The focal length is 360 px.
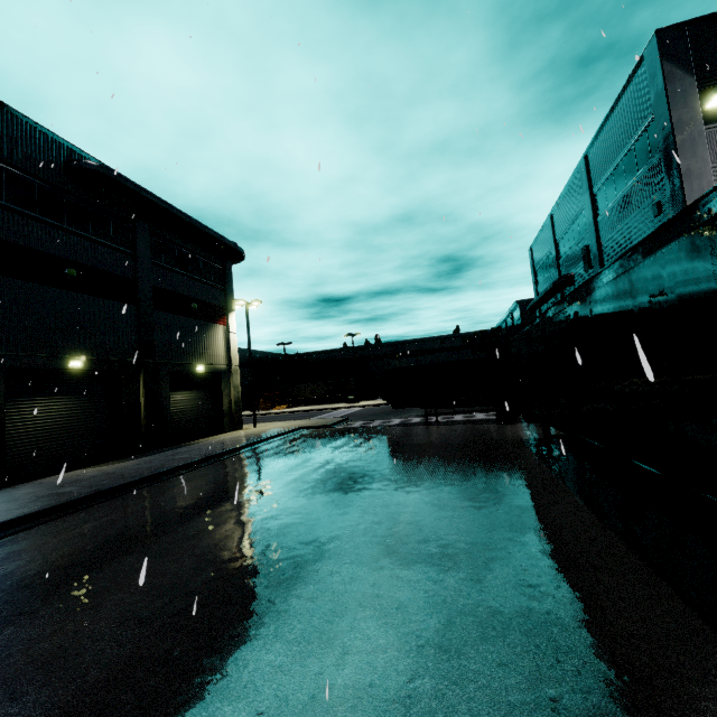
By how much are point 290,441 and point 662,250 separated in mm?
18372

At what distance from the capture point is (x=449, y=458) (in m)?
12.0

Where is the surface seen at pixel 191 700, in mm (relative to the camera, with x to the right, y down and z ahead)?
(-1527, 3120, 3268)

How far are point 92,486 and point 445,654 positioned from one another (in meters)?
12.6

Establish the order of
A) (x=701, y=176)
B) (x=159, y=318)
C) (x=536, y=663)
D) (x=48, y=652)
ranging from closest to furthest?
1. (x=536, y=663)
2. (x=48, y=652)
3. (x=701, y=176)
4. (x=159, y=318)

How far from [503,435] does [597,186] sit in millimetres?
16031

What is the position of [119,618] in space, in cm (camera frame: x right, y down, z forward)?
(-310, 337, 464)

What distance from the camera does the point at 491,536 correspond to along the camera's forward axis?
6.01 m

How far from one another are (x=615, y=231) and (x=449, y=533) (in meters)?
20.3

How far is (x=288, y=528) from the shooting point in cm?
721

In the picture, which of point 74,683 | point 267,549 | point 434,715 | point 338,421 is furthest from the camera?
point 338,421

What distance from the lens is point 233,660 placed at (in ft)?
12.2

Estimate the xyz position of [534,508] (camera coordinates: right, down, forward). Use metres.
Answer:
(3.47, 2.94, 7.04)

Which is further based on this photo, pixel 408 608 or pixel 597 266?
pixel 597 266

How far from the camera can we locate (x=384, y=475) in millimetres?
10625

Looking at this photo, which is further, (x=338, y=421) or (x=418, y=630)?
(x=338, y=421)

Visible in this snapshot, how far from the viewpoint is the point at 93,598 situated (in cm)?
521

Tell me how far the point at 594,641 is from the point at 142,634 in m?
4.98

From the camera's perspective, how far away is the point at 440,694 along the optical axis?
3.09 metres

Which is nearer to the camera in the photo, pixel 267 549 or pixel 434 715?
pixel 434 715

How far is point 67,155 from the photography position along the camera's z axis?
1677 centimetres

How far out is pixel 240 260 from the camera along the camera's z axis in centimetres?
2869

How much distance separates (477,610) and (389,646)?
3.79 ft
